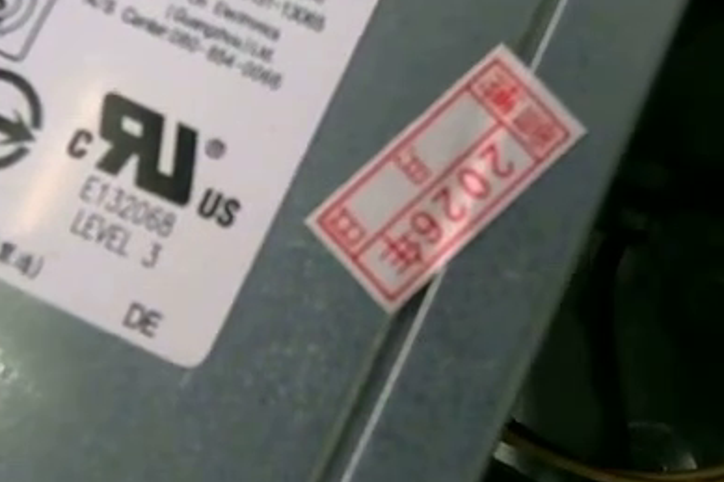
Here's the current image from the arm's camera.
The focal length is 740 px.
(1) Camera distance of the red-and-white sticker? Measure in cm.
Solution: 4.1
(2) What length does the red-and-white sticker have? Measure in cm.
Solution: 1.5
